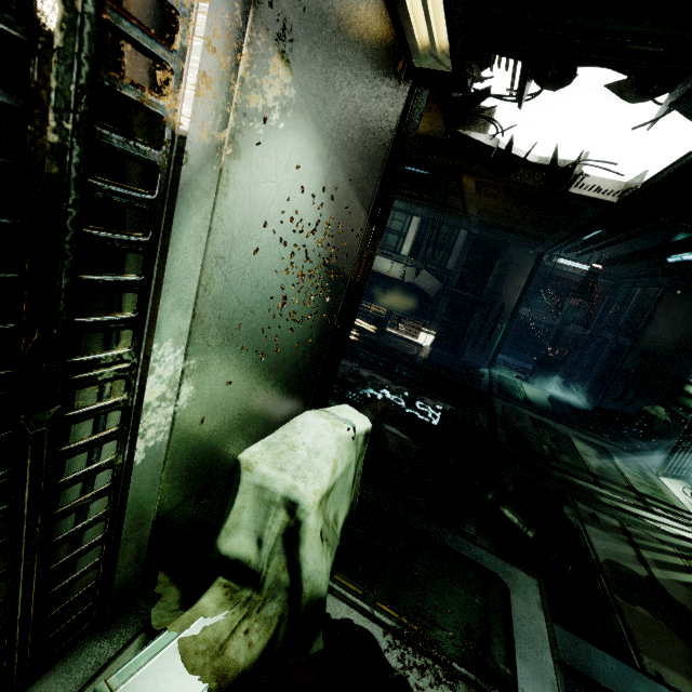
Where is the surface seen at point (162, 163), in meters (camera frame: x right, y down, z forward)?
(-0.54, -0.54, 1.02)

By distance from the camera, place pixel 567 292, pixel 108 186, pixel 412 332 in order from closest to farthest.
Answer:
pixel 108 186 → pixel 412 332 → pixel 567 292

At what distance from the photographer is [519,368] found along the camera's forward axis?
49.9ft

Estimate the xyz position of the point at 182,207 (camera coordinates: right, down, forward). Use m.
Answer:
(-0.52, -0.44, 1.10)

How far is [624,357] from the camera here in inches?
447

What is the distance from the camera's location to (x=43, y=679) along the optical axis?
1.37 meters

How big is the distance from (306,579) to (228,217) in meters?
1.56

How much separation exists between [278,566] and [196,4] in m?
2.03

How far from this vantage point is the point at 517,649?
6.90 ft

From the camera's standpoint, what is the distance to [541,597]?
2537mm

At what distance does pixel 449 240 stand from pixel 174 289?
41.5ft

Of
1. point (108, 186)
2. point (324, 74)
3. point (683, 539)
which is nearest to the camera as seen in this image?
point (108, 186)

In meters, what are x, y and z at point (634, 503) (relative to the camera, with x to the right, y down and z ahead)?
(4.93, 2.69, 5.92)

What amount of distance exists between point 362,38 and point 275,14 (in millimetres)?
703

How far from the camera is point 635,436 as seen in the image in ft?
32.9

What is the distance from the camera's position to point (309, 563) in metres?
1.53

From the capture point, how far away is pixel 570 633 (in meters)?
3.11

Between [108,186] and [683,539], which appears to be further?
[683,539]

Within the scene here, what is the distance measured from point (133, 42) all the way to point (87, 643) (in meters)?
2.24

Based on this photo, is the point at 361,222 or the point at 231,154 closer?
the point at 231,154

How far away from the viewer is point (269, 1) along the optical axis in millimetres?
1133

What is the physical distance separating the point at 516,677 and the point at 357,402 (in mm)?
4661
